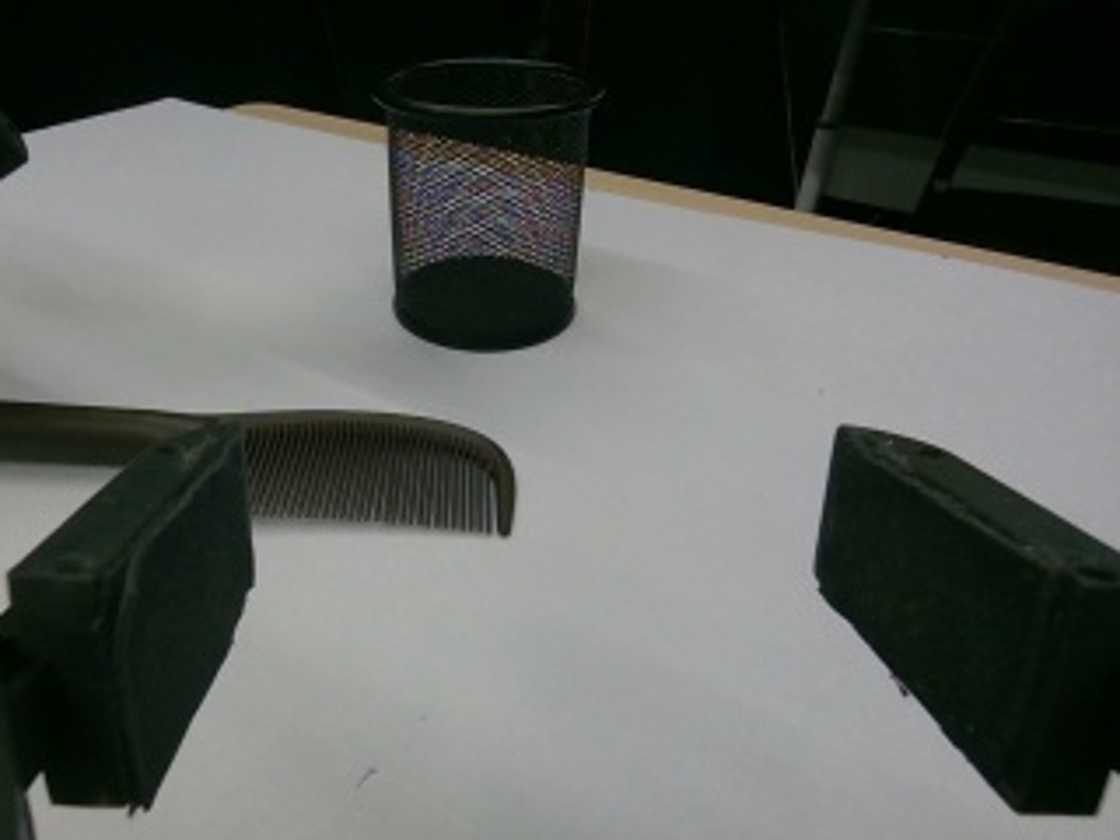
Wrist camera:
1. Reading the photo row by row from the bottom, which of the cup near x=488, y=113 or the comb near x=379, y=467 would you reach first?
The comb.
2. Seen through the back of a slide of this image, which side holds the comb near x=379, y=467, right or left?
Right.
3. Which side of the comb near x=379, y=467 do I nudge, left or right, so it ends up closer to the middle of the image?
Left.
